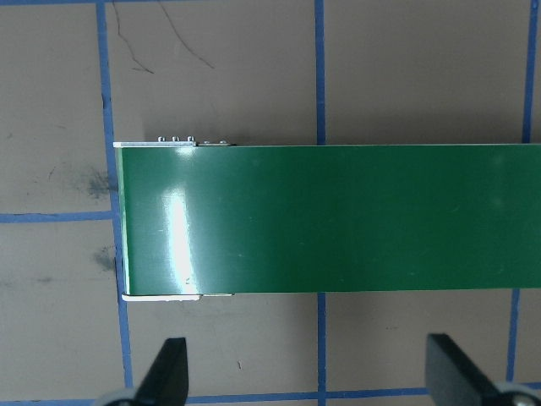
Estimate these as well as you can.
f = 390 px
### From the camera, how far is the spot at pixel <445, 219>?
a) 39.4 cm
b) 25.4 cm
a)

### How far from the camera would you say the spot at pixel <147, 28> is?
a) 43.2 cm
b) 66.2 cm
a)

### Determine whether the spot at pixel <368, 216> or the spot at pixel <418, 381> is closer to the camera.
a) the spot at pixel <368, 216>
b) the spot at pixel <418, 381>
a)

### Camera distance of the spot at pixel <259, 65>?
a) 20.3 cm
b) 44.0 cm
b)

